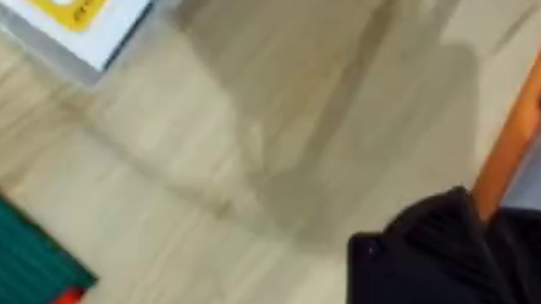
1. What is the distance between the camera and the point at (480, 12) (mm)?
300 millimeters
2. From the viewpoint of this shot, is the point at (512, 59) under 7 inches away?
no
